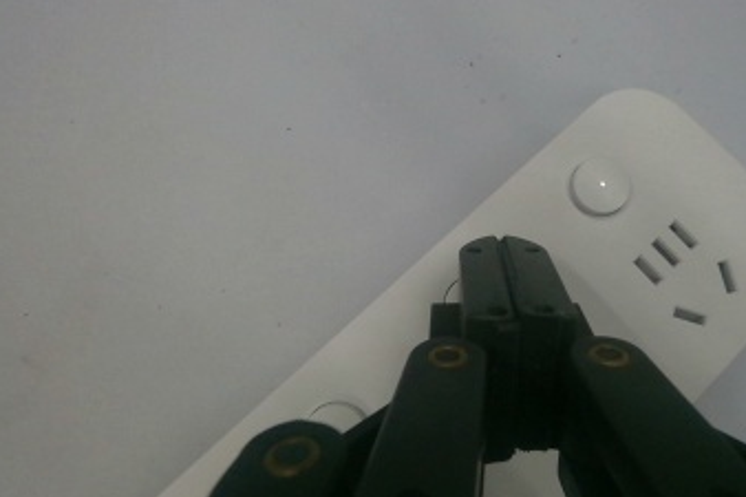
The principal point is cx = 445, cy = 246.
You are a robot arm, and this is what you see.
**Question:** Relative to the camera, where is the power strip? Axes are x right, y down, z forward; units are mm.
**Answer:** 55, -3, 119

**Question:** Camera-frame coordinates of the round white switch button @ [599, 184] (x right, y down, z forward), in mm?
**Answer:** 38, -16, 119

